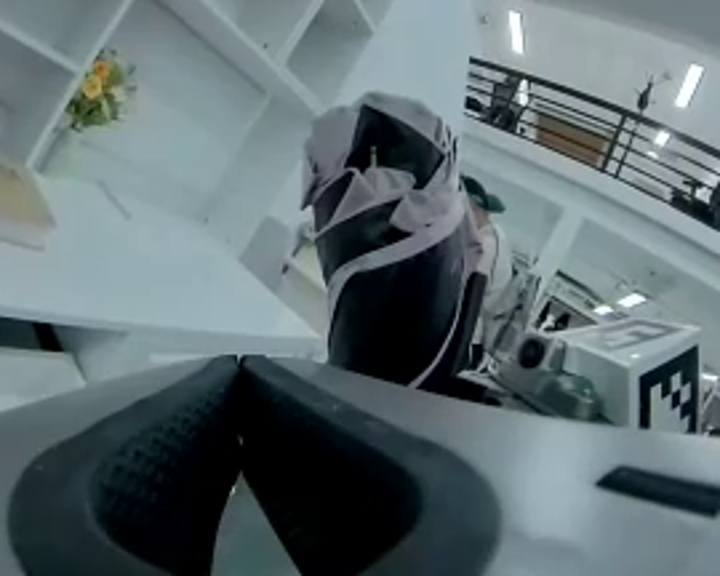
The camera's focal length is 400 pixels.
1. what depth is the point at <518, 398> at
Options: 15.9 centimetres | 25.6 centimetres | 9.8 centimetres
25.6 centimetres
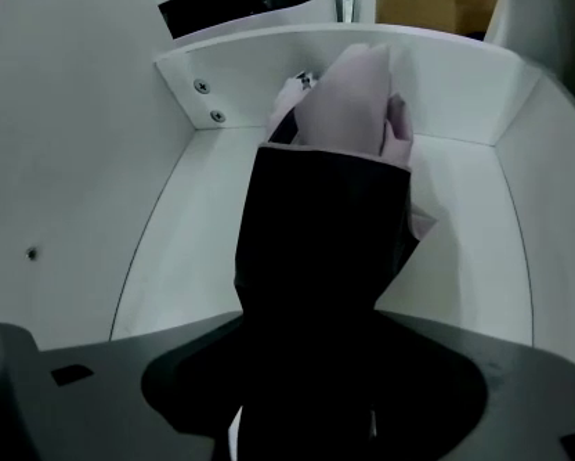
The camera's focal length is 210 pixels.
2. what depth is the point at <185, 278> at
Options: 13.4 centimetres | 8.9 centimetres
13.4 centimetres
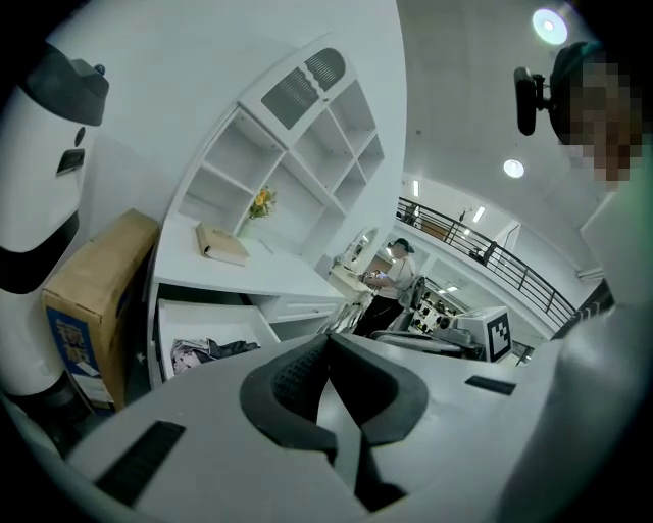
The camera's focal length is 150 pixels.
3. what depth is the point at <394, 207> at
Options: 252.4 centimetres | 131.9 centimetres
252.4 centimetres
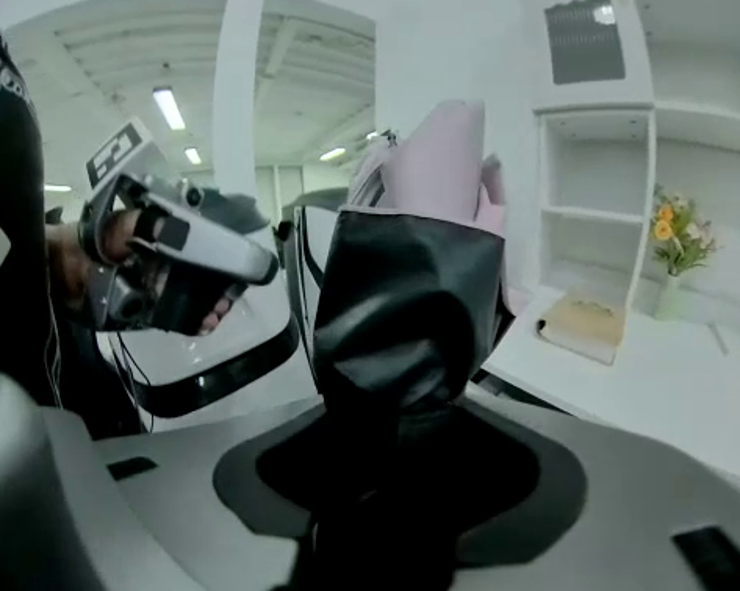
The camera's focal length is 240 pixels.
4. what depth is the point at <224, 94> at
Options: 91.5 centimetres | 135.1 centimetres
91.5 centimetres
